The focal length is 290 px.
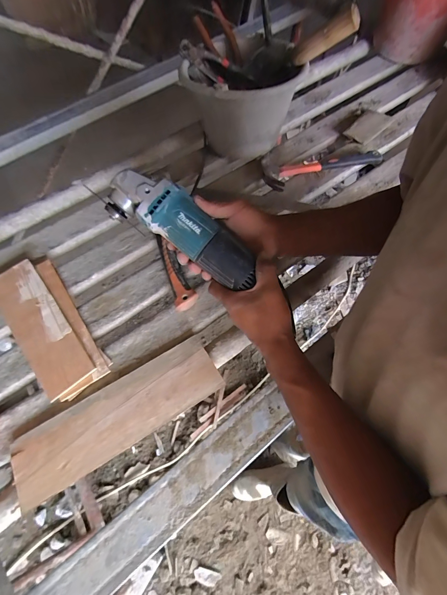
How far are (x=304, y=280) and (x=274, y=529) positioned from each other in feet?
3.64

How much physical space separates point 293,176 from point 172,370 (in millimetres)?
489

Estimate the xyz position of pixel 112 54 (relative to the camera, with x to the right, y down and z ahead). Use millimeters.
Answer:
(-342, -748, 882)

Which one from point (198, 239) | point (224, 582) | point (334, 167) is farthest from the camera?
point (224, 582)

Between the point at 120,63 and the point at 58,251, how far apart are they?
2.452ft

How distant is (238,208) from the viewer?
390 millimetres

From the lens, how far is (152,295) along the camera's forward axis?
52.2 cm

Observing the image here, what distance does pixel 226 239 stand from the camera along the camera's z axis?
0.38 metres

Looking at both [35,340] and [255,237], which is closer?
[255,237]

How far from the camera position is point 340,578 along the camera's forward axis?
3.552 feet

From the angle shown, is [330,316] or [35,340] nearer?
[35,340]

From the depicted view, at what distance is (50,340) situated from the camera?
1.562 ft

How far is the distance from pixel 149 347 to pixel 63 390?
0.467 feet

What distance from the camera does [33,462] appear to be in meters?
0.40

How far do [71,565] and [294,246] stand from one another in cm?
56.1

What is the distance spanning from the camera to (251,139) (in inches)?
23.46

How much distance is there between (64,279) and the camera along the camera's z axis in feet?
1.78

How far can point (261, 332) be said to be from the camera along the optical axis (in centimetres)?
36.2

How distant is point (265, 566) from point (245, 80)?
1550 millimetres

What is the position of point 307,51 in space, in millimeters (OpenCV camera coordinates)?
(152, -442, 515)

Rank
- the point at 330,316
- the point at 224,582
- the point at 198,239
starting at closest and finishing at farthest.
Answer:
the point at 198,239 < the point at 224,582 < the point at 330,316

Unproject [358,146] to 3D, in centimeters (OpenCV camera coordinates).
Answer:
(31.6, -35.1, 66.9)
